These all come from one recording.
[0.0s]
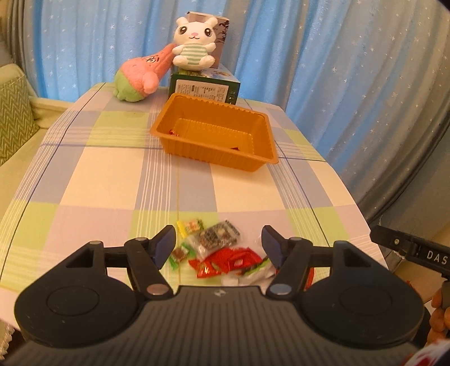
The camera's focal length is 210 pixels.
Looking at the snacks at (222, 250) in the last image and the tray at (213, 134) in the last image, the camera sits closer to the snacks.
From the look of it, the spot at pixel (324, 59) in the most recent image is 76.1 cm from the camera.
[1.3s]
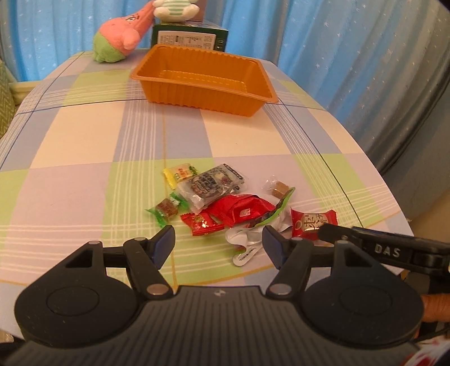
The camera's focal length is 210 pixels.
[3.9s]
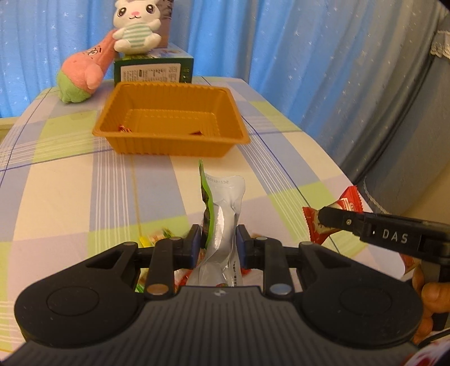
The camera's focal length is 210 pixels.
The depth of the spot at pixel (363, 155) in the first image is 101.8 cm.
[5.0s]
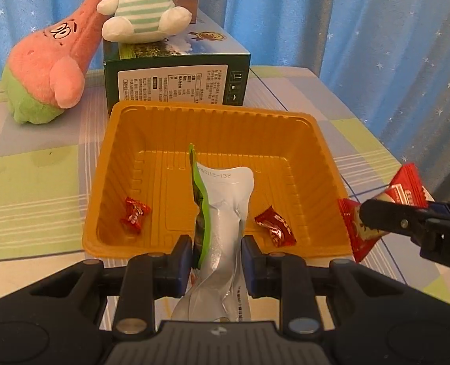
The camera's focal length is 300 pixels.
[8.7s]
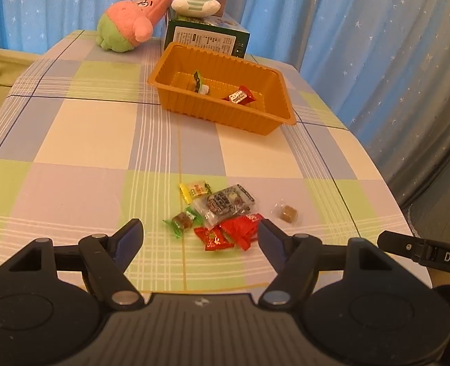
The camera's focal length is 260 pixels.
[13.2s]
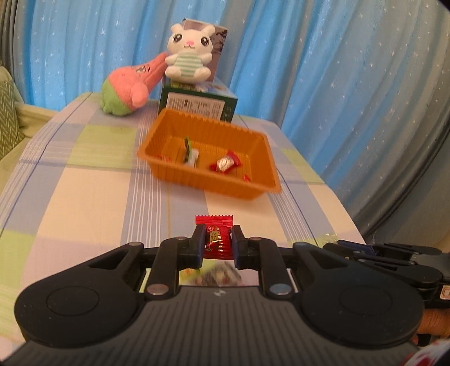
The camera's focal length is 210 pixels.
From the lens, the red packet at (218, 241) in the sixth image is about 14.1 cm away.
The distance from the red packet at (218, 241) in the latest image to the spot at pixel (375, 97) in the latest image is 107.9 cm.
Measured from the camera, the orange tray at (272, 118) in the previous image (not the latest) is 43.5 cm away.
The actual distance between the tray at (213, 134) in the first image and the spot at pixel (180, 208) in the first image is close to 25.8 cm.
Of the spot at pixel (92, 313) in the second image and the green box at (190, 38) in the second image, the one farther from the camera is the green box at (190, 38) in the second image.
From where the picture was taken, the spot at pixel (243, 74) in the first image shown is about 88.2 cm away.
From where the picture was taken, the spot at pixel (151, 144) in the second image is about 30.6 cm away.
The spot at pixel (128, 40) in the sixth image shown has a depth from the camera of 67.9 cm.
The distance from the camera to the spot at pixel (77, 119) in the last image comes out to 47.9 cm.
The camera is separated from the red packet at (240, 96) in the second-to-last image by 50.0 cm.
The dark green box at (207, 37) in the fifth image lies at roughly 54.8 cm from the camera.
